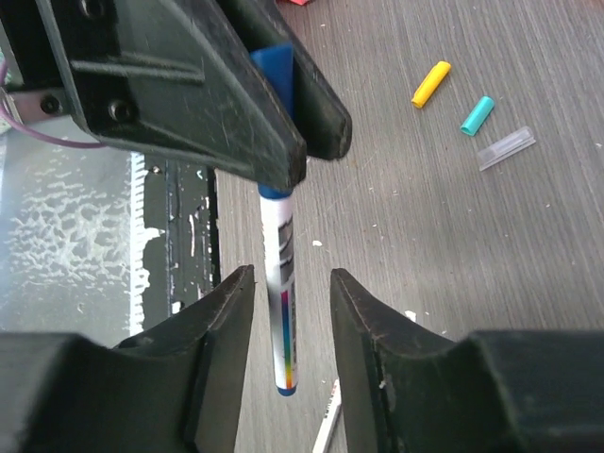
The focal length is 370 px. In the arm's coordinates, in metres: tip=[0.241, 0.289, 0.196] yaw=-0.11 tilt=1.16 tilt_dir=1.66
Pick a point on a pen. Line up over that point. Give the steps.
Pen: at (276, 60)
Where the gripper would land: (291, 275)
Offset right in the picture ≈ 0.026 m, after correcting for the viewing angle (in raw pixels, the point is left of the landing spot)
Offset up in the picture ≈ 0.044 m
Picture right, in the arm's axes = (cos(yaw), sin(yaw)) = (cos(-0.11), sin(-0.11)) = (0.994, -0.110)
Picture up, in the arm's axes = (-sin(yaw), cos(yaw)) = (0.110, 0.994)
Move = offset right * picture right + offset up * picture up = 0.026 * (0.994, -0.110) + 0.044 * (0.110, 0.994) = (0.031, 0.041) m
New position = tip + move = (0.241, 0.289) + (0.031, 0.041) = (0.272, 0.330) m
Length of the move = sqrt(0.031^2 + 0.041^2) = 0.051 m
Lined up before moving (within 0.02 m)? 0.051 >= 0.02, so no
